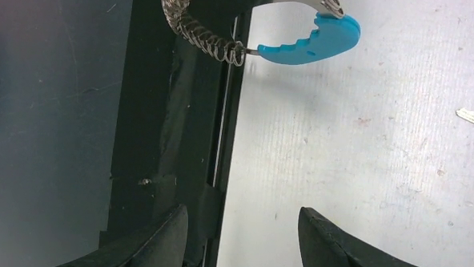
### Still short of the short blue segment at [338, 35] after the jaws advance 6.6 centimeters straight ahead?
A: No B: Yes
B

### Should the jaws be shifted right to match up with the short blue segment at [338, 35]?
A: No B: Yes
B

